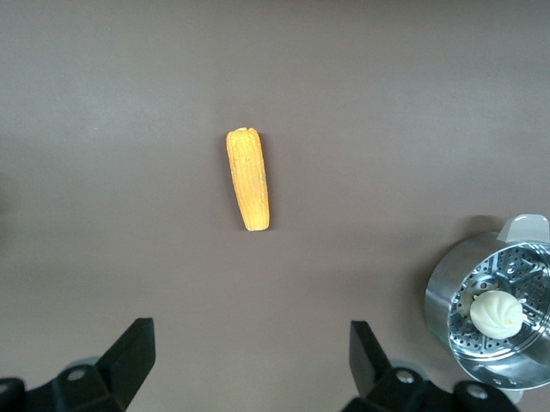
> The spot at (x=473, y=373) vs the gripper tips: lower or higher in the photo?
Lower.
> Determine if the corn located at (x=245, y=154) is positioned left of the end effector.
Yes.
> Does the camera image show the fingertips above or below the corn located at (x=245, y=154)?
Below.
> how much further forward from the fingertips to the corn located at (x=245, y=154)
About 0.326 metres.
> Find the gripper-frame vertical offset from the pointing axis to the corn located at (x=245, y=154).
Up 0.098 metres.
